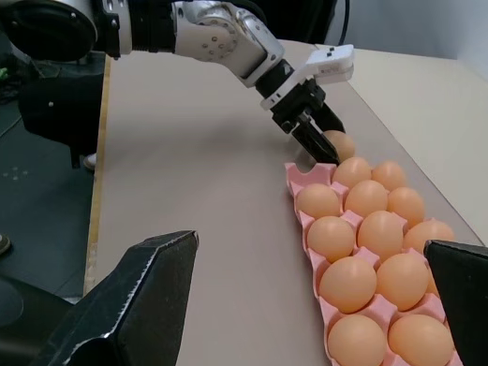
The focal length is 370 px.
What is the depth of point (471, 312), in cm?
8.1
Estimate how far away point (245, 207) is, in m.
0.37
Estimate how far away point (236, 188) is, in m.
0.39
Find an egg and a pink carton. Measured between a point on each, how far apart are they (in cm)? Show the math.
Egg: pixel (356, 341), depth ~ 23.9 cm
Pink carton: pixel (379, 309), depth ~ 27.0 cm
Offset in the image plane ~ 2.7 cm
Depth offset = 27.0 - 23.9 = 3.1 cm
Distance = sqrt(offset in the image plane**2 + depth offset**2) = sqrt(2.7**2 + 3.1**2) = 4.1 cm
